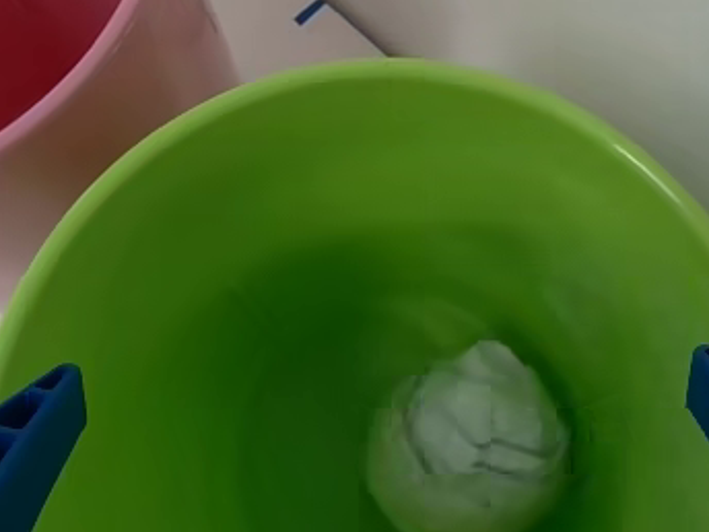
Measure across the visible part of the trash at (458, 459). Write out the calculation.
True size ~ 7.1 cm
Edges: (378, 505), (554, 406)
Size in the image = sqrt((554 - 378)**2 + (505 - 406)**2) = 202 px
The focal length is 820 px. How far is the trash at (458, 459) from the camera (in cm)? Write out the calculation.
Distance from the camera = focal length * true size / size in the image = 820 * 7.1 / 202 = 28.8 cm
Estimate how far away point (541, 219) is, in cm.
23.1
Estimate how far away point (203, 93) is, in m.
0.27
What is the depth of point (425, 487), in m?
0.27
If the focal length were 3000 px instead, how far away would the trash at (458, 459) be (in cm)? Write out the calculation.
Distance from the camera = focal length * true size / size in the image = 3000 * 7.1 / 202 = 105.4 cm
